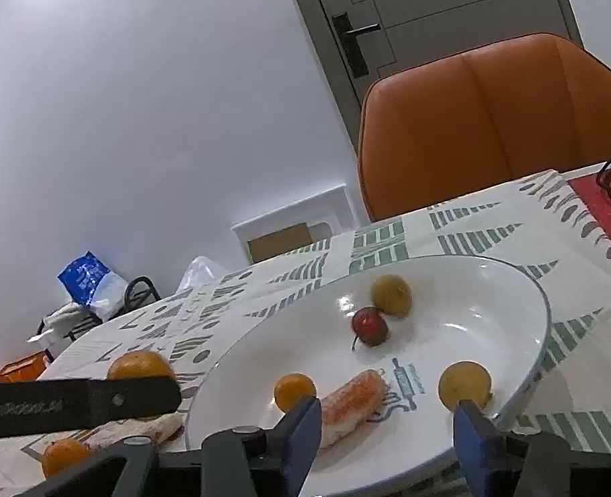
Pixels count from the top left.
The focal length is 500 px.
[INFO] the point at (572, 37) depth from viewpoint: 1446 millimeters
[INFO] estimated depth of the point at (431, 467): 167 millimeters
[INFO] the point at (411, 360) vs the point at (579, 212) closest: the point at (411, 360)
[INFO] the point at (138, 63) depth from viewpoint: 1772 millimeters
[INFO] 3D dist the point at (411, 360) to the point at (579, 212): 179 millimeters
[INFO] sensor-to-point at (4, 462) distance: 397 millimeters
